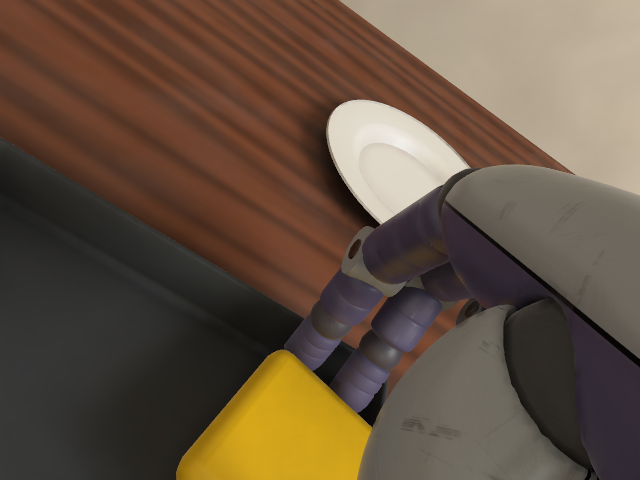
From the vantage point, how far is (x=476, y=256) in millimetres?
105

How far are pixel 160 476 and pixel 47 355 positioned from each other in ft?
0.18

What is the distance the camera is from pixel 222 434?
16.4 cm

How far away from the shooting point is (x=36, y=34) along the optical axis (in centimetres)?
28.5

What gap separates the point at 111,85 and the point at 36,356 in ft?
0.52

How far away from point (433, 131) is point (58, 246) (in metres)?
0.29

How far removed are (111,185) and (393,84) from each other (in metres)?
0.29

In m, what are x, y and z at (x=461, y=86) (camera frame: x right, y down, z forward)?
(0.510, -0.553, 2.041)

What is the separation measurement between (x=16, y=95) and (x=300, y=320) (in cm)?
16.4

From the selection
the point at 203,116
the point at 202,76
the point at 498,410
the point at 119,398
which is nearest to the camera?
the point at 498,410

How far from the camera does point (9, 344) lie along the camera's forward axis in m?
0.19

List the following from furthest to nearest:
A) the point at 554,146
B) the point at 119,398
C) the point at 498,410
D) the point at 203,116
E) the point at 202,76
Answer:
the point at 554,146
the point at 202,76
the point at 203,116
the point at 119,398
the point at 498,410

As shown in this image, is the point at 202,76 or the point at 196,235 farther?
the point at 202,76

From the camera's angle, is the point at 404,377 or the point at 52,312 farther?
the point at 52,312

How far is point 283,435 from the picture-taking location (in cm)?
17.4

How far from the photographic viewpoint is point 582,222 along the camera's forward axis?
85 mm

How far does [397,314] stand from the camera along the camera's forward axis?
0.628 feet

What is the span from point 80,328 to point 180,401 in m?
0.04

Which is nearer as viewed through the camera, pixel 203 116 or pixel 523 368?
pixel 523 368

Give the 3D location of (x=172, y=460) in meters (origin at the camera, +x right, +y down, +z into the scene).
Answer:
(-0.050, 0.075, 0.192)

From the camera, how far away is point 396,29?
1.97 metres

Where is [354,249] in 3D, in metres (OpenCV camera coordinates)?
(0.011, 0.003, 0.182)

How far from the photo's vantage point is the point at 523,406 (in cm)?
7.7
